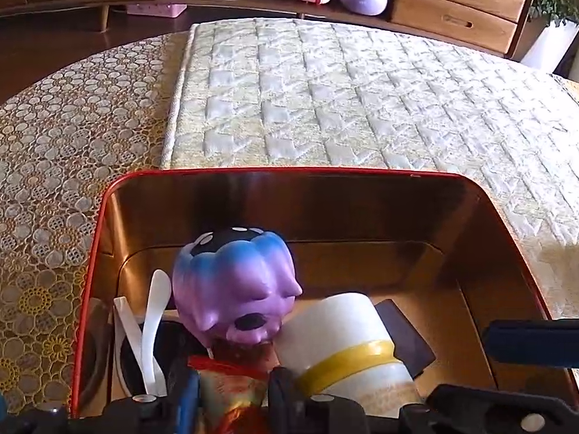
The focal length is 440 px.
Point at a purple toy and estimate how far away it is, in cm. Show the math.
Position in the image: (236, 286)
Endpoints: (175, 305), (294, 269)
Span in pixels = sqrt((294 - 175)^2 + (305 - 269)^2) = 124 px
True span ≈ 4.9 cm
Distance from the camera = focal length * true span / span in pixels = 440 * 4.9 / 124 = 17.4 cm
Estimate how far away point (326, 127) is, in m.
0.32
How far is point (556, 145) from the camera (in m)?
0.34
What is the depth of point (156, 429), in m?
0.10
